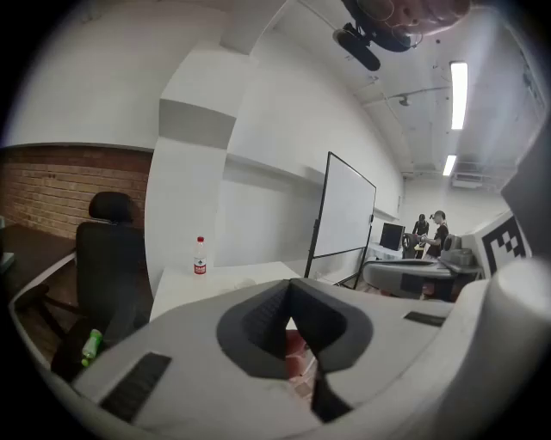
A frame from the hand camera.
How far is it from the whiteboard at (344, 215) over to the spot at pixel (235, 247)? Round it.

Roughly 99 cm

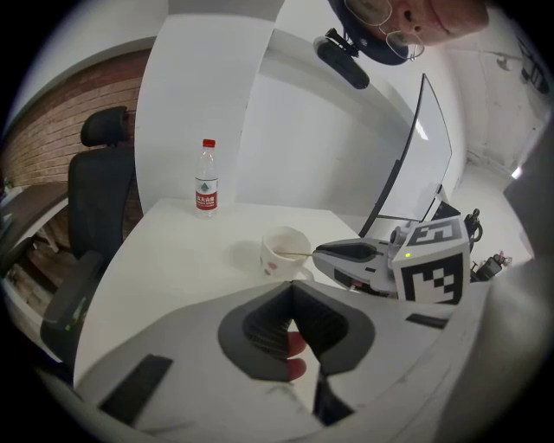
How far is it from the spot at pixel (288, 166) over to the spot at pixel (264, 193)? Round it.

Roughly 19 cm

